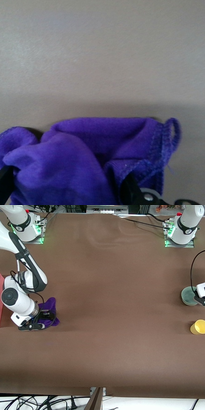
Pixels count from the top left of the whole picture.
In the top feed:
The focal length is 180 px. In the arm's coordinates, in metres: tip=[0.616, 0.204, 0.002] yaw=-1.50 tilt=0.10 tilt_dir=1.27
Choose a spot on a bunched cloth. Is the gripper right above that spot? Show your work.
Bunched cloth: at (83, 146)
Spot straight below the gripper: (67, 170)
Offset right in the picture ≈ 0.016 m
Offset up in the picture ≈ 0.030 m
Picture right, in the arm's axes = (cos(yaw), sin(yaw)) = (cos(-1.50), sin(-1.50)) = (0.071, -0.997)
Picture up, in the arm's axes = (-sin(yaw), cos(yaw)) = (0.997, 0.071)
Move = offset right * picture right + offset up * picture up = 0.016 * (0.071, -0.997) + 0.030 * (0.997, 0.071) = (0.031, -0.014) m
New position = tip + move = (0.616, 0.204) + (0.031, -0.014) = (0.647, 0.190) m
Length of the move = sqrt(0.031^2 + (-0.014)^2) = 0.034 m
Lined up (within 0.02 m)? 0.034 >= 0.02, so no
